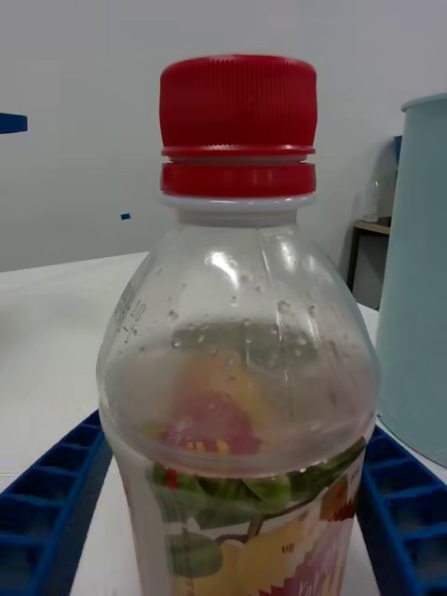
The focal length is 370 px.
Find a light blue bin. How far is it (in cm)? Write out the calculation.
Location: (412, 338)
Edge pixels: (412, 101), (412, 447)
Apparent span = 447 - 101 = 346 px
True span ≈ 22.6 cm
Depth = focal length · true span / apparent span = 370 · 22.6 / 346 = 24.2 cm
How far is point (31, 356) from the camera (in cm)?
38.5
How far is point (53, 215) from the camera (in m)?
1.125
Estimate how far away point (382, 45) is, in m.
1.481
